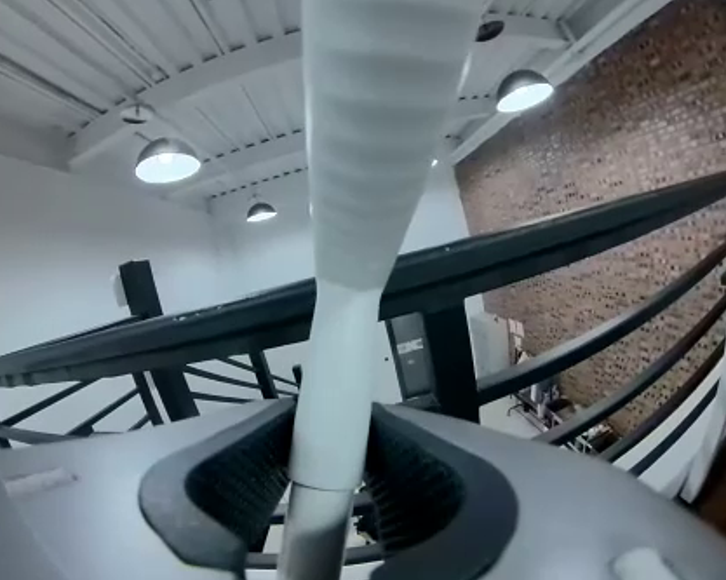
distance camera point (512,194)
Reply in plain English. The z-distance from the camera to point (512,194) is 4.13 m.
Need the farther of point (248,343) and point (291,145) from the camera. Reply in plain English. Between point (248,343) and point (291,145), the object deeper in the scene is point (291,145).
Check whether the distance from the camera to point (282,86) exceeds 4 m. no
